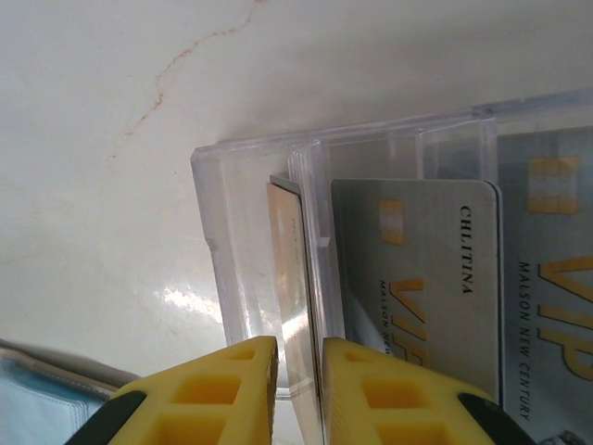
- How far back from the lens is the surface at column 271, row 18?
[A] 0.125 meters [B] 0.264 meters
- A
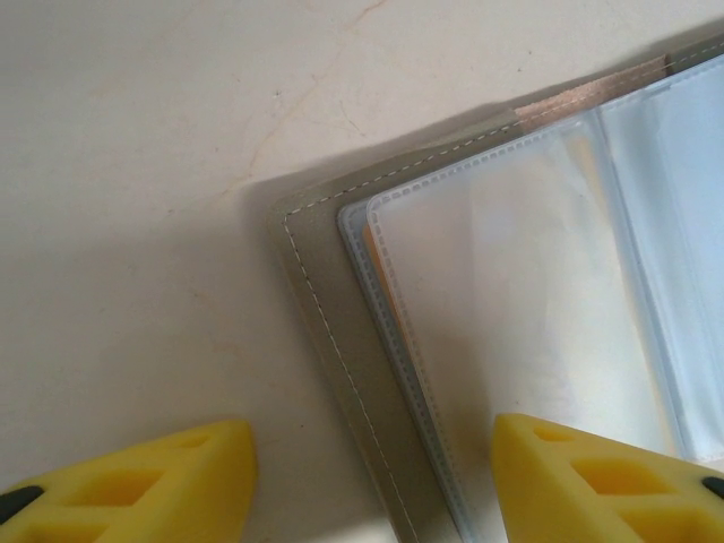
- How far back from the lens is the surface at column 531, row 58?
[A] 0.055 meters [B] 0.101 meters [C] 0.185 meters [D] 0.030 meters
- B
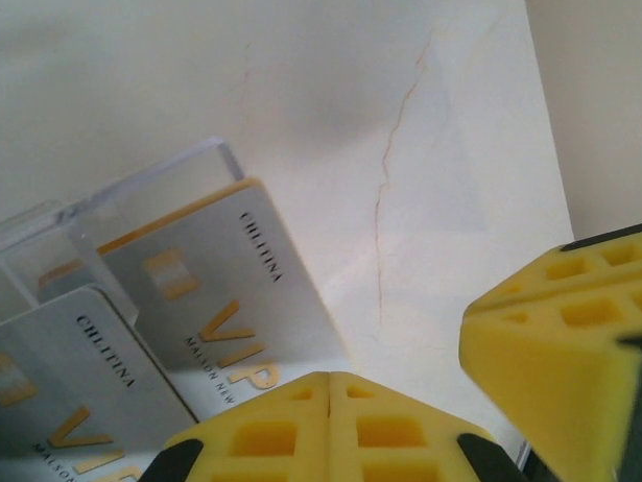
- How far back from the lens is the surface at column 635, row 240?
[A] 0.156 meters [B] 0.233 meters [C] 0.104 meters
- C
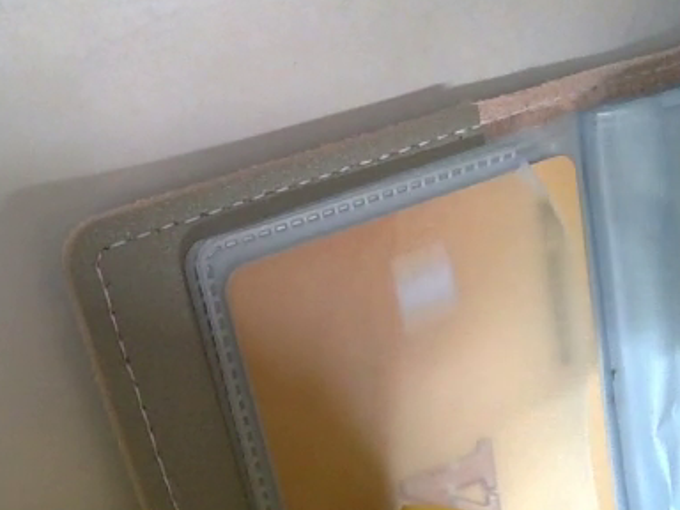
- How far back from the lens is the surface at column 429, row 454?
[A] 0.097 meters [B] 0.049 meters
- A
